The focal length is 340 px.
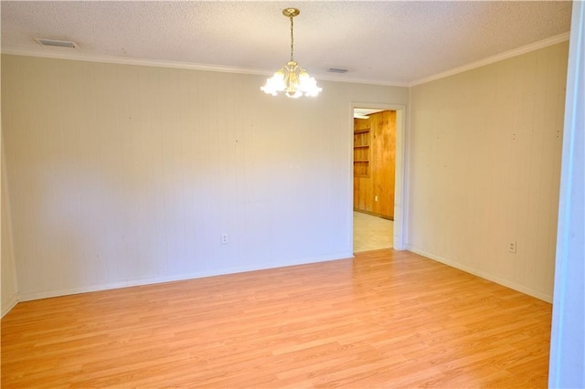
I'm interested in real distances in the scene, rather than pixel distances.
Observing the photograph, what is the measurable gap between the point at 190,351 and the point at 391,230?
4745 millimetres

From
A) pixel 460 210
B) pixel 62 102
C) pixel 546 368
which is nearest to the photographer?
pixel 546 368

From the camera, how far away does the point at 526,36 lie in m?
2.96

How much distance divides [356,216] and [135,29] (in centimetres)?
617

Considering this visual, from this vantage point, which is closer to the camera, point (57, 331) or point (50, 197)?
point (57, 331)

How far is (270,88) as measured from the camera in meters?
2.51

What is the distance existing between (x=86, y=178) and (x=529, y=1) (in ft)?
13.1

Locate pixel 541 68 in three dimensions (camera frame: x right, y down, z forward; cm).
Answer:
(229, -117, 316)

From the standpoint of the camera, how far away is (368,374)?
7.07ft

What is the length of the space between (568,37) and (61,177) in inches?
188

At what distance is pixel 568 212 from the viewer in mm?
1514

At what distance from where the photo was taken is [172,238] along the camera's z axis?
383cm

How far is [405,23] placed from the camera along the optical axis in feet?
8.59

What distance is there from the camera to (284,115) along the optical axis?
418 cm

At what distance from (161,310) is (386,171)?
5.64 meters

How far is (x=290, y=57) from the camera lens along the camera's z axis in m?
3.48

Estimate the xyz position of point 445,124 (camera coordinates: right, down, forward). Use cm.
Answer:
(190, -87, 426)

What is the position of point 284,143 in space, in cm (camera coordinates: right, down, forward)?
(-10, -62, 421)

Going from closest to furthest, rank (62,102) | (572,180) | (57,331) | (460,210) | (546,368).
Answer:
(572,180), (546,368), (57,331), (62,102), (460,210)

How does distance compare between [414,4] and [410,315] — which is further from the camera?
[410,315]

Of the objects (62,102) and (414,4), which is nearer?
(414,4)

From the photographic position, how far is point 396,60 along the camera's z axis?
144 inches

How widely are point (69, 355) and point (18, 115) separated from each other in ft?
7.47
